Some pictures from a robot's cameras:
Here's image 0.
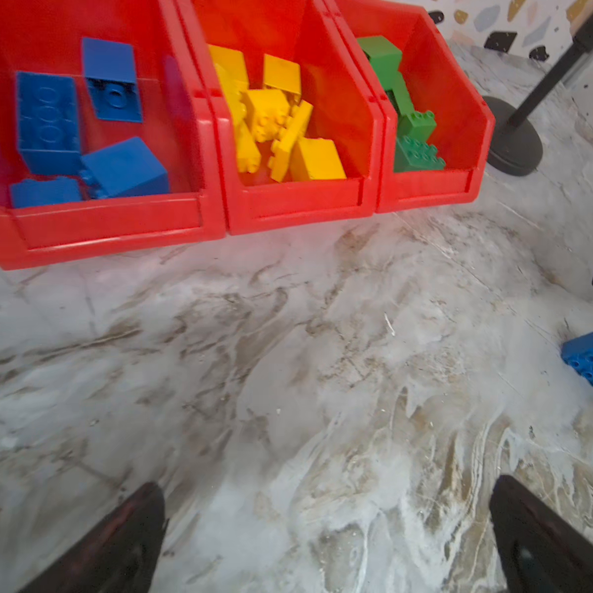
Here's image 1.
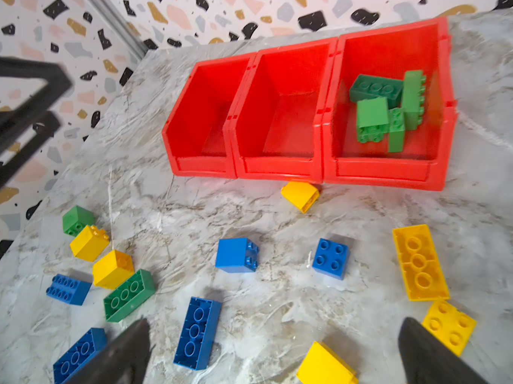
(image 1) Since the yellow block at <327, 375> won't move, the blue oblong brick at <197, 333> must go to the right in the image to meet it.
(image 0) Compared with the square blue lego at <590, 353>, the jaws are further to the left in the image.
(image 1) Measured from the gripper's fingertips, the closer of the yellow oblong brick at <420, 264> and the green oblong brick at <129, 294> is the yellow oblong brick.
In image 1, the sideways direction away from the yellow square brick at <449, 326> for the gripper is left.
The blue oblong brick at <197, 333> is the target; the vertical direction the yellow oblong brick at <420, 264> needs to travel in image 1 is down.
